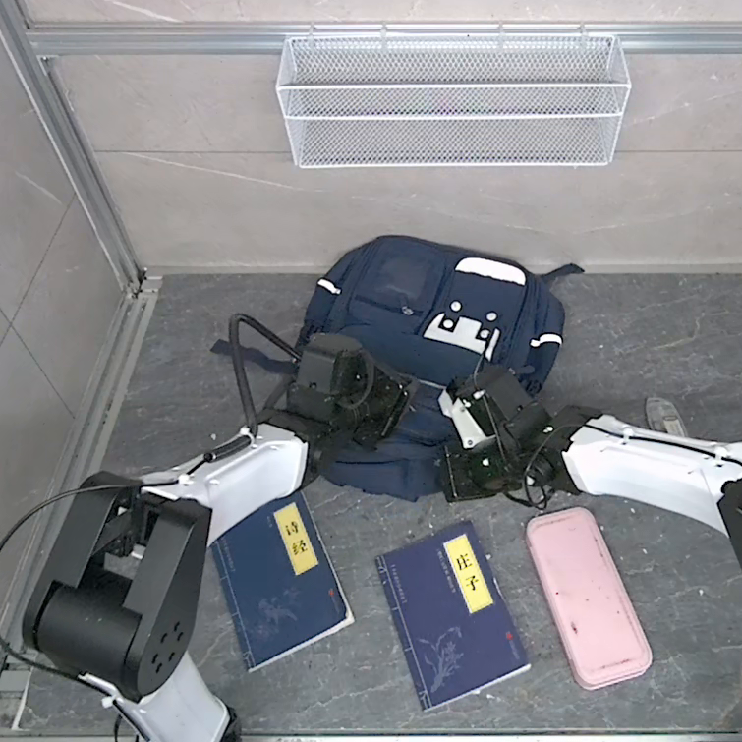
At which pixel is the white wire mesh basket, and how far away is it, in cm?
(488, 109), 90.1 cm
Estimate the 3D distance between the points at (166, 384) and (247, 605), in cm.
38.1
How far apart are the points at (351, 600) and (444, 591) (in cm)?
11.4
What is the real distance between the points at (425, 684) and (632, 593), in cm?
27.4
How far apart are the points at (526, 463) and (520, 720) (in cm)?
31.6
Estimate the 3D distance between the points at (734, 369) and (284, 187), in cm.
76.1
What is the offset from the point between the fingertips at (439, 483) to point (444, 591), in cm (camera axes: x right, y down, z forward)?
0.6, 12.0, -5.6
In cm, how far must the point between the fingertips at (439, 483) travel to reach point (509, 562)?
13.2
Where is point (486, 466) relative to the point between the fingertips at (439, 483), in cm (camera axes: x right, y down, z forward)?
5.3, -4.4, -12.4
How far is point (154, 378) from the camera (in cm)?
109.7
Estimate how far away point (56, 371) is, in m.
1.032
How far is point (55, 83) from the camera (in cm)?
98.8
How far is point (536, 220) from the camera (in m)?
1.195
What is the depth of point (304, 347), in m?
0.727
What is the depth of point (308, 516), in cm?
92.8
